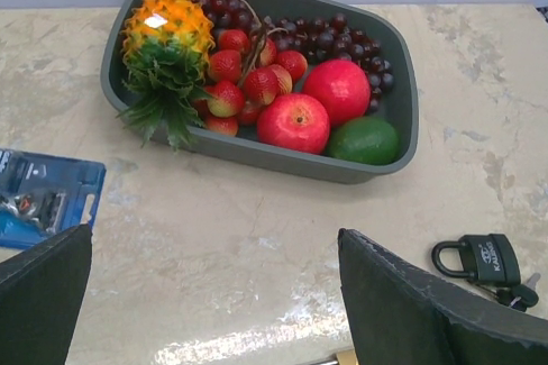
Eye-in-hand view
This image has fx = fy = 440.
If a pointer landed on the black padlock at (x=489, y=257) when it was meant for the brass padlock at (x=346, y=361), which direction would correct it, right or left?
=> left
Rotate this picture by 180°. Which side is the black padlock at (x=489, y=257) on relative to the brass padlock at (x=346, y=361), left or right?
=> left
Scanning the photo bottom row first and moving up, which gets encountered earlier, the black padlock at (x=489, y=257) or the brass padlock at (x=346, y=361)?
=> the brass padlock
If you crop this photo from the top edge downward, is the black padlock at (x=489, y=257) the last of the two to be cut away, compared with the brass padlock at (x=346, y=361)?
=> no
